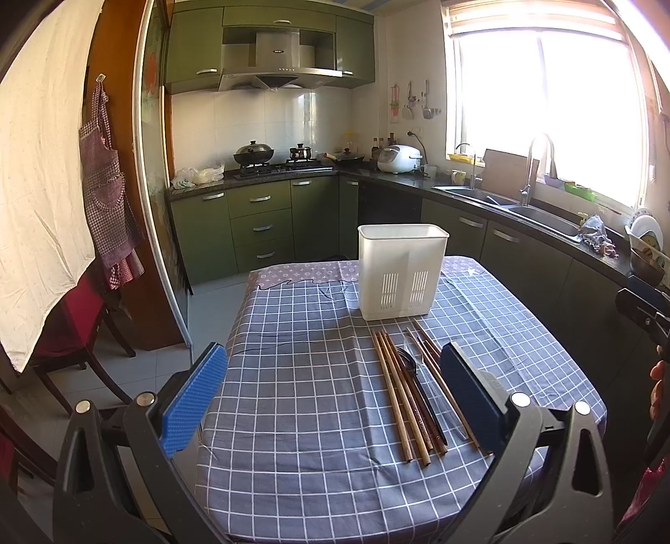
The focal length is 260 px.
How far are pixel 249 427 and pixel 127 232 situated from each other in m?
1.143

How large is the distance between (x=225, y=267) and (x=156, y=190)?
0.811 m

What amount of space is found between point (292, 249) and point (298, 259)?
0.391 ft

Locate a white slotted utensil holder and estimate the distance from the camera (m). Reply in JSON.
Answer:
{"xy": [402, 270], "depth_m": 0.405}

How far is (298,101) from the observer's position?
198.6cm

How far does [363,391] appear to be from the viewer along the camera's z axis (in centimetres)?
32.0

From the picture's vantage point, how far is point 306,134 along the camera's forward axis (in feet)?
7.084

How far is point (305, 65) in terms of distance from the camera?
1.818 metres

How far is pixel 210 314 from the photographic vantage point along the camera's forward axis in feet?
5.279

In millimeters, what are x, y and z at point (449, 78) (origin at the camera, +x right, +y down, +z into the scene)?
(838, -1406, 1313)

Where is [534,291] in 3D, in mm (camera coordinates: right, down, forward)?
(782, 65, 777)

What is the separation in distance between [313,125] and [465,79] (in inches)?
56.48

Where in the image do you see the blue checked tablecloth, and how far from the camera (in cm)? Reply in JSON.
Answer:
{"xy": [302, 377], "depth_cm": 34.5}

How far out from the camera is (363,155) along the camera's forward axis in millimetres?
2103

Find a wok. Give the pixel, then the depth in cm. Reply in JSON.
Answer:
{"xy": [253, 153], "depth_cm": 170.0}

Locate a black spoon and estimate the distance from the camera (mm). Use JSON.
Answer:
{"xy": [413, 373], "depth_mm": 342}

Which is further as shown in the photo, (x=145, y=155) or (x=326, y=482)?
(x=145, y=155)

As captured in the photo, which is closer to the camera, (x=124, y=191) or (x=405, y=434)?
(x=405, y=434)

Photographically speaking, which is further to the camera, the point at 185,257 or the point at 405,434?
the point at 185,257

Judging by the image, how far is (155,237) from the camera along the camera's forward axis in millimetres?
1005

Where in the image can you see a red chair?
(80, 318)

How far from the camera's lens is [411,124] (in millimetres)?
1766
